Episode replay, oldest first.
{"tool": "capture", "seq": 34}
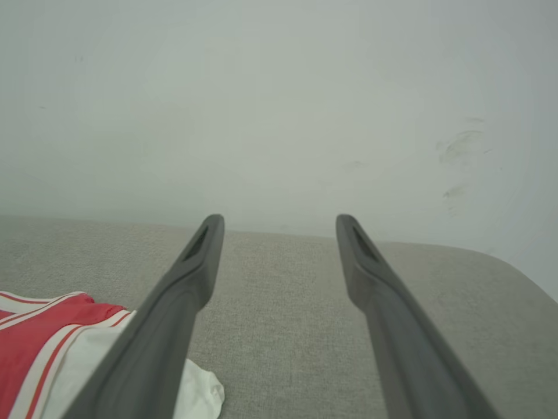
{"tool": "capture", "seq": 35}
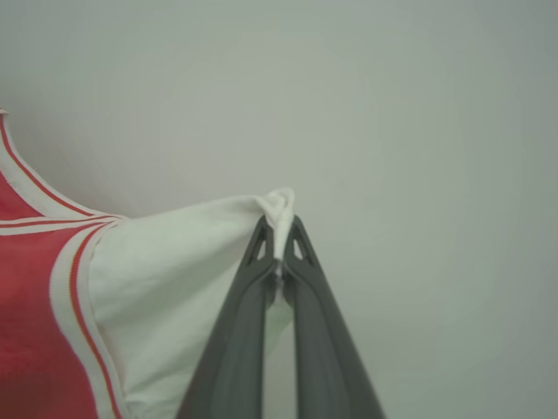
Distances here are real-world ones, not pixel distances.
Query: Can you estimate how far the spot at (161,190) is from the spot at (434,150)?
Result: That's roughly 11.7 inches.
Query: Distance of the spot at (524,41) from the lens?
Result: The depth is 10.2 inches.
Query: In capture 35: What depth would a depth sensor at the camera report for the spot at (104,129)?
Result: That's 11.9 inches.
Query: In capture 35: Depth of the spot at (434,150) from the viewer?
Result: I'd say 11.7 inches.
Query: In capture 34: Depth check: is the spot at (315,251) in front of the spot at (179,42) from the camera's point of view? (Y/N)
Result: Y.
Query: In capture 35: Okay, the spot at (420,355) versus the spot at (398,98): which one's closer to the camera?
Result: Going with the spot at (398,98).
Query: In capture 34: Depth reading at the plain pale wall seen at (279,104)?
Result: Looks like 20.7 inches.
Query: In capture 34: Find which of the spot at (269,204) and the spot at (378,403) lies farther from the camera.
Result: The farther one is the spot at (269,204).
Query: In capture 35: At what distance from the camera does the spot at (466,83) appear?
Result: Close to 10.9 inches.
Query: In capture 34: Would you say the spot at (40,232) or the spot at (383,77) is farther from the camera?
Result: Probably the spot at (383,77).
